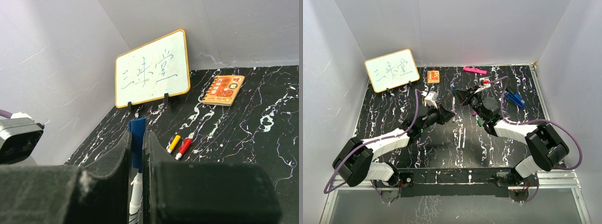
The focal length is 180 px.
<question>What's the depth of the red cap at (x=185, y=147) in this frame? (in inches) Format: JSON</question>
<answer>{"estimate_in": 16.4}</answer>
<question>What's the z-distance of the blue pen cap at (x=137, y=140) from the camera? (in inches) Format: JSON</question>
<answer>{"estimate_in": 5.7}</answer>
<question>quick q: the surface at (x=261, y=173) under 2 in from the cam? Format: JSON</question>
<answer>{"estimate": true}</answer>
